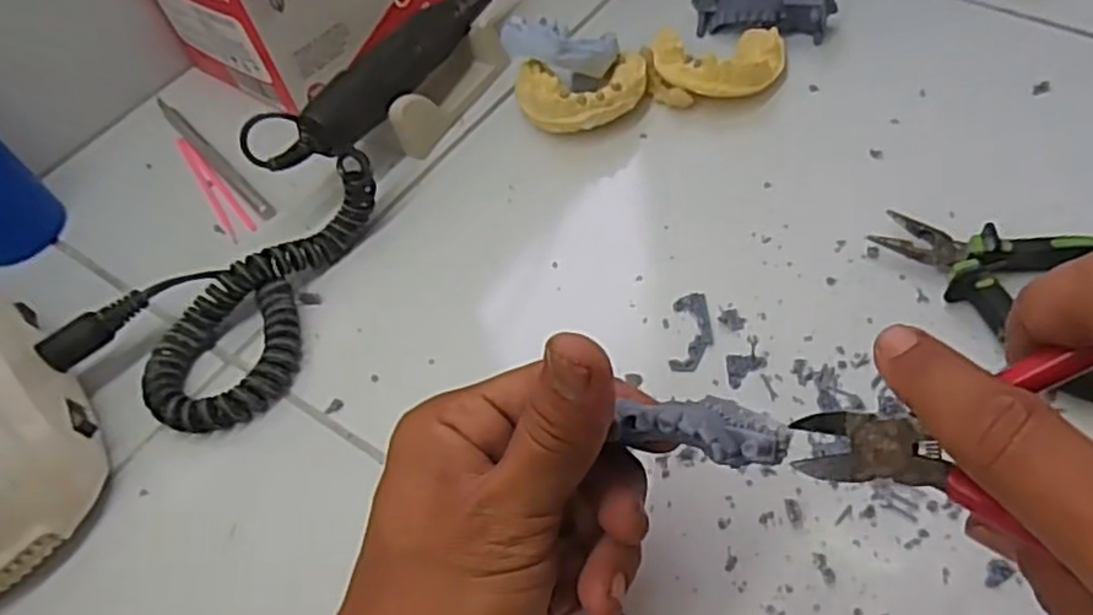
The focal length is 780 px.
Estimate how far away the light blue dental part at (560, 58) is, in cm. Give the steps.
Edge pixels: (500, 34), (617, 61)
Real size ≈ 6.3 cm
Apparent size = √((617 − 500)² + (61 − 34)²) = 120 px
Depth = focal length × real size ÷ apparent size = 780 × 6.3 ÷ 120 = 41.0 cm
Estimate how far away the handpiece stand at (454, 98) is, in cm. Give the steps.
Edge pixels: (498, 30), (397, 147)
Real size ≈ 8.5 cm
Apparent size = √((498 − 397)² + (147 − 30)²) = 155 px
Depth = focal length × real size ÷ apparent size = 780 × 8.5 ÷ 155 = 42.8 cm
